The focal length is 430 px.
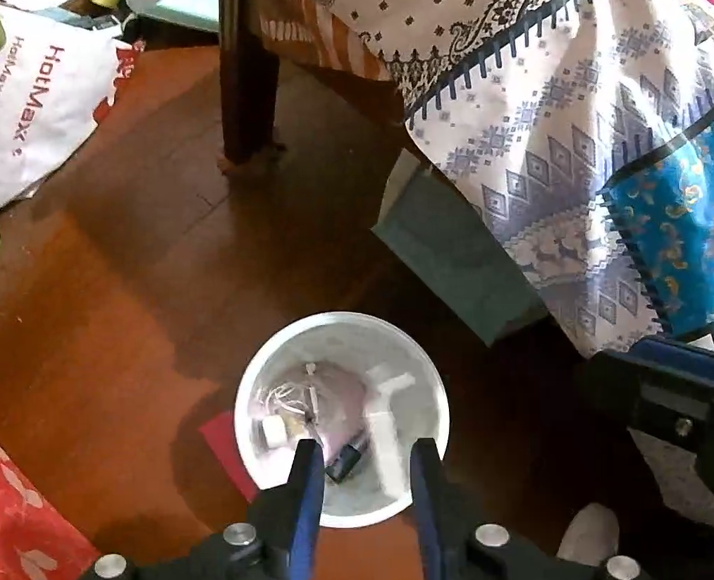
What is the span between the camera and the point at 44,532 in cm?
33.3

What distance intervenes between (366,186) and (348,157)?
57 mm

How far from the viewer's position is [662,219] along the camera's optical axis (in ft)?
0.69

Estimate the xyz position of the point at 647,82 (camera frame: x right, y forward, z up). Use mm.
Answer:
(166, 190, 129)

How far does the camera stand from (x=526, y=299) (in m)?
0.52

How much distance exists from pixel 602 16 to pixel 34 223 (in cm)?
70.1

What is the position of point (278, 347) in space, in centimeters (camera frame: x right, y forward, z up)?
(-6.5, 35.5, -4.7)

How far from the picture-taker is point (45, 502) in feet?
1.29

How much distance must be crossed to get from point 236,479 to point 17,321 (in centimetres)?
38.3

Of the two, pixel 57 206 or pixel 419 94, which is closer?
pixel 419 94

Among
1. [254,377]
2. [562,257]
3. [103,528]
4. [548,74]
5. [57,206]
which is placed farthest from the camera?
[57,206]

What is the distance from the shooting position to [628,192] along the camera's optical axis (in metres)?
0.22

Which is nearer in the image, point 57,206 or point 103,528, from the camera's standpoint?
point 103,528

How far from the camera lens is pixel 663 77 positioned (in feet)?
0.61

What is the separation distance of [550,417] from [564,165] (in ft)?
1.59

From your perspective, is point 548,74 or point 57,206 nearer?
point 548,74

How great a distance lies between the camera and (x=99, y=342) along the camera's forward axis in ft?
1.61

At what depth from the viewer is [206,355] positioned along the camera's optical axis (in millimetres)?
517

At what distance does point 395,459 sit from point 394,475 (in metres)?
0.03

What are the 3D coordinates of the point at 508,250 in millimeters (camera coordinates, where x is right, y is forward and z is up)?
(99, 274, 28)

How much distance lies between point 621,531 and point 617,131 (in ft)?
2.21

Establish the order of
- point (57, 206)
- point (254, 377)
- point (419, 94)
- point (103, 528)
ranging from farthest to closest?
point (57, 206)
point (103, 528)
point (254, 377)
point (419, 94)

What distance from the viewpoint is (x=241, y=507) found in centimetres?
46.4
